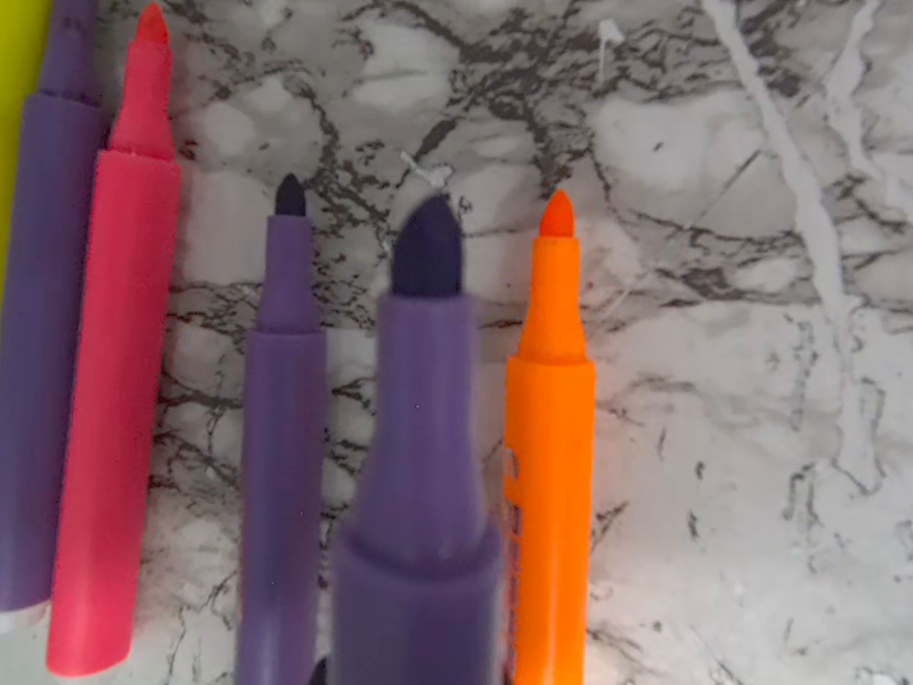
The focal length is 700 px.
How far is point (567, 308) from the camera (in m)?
0.116
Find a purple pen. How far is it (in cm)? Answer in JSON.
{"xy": [60, 145], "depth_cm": 13.0}
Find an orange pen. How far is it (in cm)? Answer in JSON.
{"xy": [554, 379], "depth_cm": 11.4}
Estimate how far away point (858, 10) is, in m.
0.113
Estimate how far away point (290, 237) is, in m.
0.127
